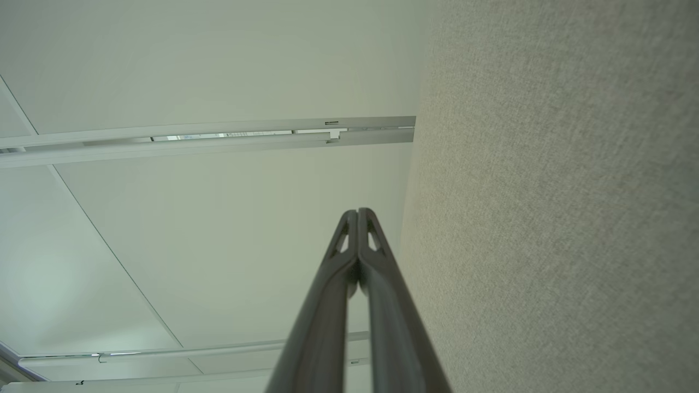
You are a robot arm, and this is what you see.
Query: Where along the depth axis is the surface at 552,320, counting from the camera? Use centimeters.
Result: 15.8
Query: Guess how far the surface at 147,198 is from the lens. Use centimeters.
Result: 74.4
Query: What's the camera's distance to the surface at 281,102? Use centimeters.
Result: 65.5
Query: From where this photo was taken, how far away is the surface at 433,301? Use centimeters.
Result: 34.3
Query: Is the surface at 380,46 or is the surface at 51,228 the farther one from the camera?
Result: surface at 51,228
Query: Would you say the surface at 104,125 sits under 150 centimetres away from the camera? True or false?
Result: true
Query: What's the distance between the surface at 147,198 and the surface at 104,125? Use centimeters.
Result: 21.1
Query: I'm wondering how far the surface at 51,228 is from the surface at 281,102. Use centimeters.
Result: 79.9
